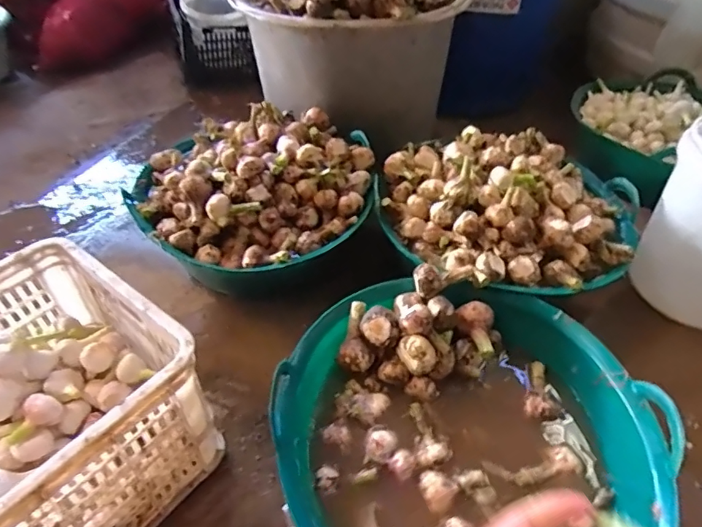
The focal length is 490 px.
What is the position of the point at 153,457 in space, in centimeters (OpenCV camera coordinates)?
(-27.3, 26.8, 67.3)

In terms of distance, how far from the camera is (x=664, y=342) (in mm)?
1071

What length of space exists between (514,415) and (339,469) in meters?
0.293

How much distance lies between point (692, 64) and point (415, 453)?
1550 millimetres

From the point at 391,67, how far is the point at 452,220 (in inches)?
19.44

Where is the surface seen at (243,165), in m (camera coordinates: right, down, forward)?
(-0.224, -0.203, 1.016)

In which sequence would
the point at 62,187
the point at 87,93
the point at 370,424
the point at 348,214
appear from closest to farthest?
1. the point at 370,424
2. the point at 348,214
3. the point at 62,187
4. the point at 87,93

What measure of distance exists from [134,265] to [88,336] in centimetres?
45.8

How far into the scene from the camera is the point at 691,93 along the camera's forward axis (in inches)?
58.80

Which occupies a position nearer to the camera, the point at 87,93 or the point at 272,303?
the point at 272,303

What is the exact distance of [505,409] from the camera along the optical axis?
2.601 feet

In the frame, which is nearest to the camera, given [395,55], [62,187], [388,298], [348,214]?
[388,298]

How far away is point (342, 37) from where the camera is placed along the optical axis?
1125mm

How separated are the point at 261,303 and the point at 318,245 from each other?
20.3 centimetres

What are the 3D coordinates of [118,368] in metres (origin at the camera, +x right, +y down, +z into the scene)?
(-0.363, 0.163, 0.762)

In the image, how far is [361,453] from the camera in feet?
2.407

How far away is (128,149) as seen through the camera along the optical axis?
1681 millimetres

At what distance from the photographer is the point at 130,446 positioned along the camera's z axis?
0.629 meters

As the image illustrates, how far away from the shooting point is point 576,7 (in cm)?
202.4

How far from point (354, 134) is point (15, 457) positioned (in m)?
0.933

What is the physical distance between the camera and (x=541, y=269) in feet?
3.036

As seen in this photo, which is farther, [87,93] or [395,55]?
[87,93]

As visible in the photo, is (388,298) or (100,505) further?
(388,298)
